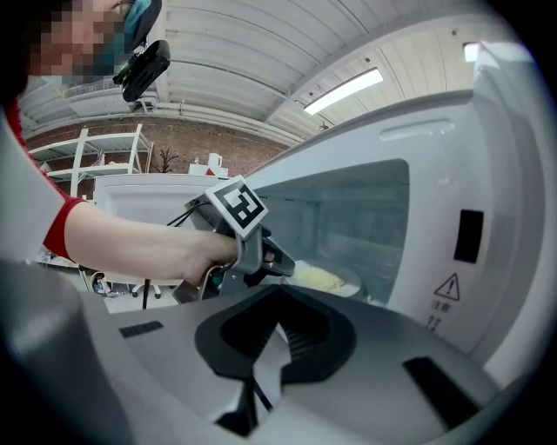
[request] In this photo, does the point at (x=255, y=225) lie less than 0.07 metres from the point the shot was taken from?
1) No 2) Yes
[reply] 1
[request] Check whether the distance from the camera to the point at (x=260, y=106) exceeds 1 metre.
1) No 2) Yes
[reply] 2
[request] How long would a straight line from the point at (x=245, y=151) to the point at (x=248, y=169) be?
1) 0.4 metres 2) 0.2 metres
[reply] 1
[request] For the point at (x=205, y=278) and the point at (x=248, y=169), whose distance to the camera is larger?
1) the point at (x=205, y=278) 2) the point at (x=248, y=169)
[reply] 2
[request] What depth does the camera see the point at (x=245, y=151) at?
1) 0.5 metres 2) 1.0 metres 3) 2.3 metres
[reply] 3
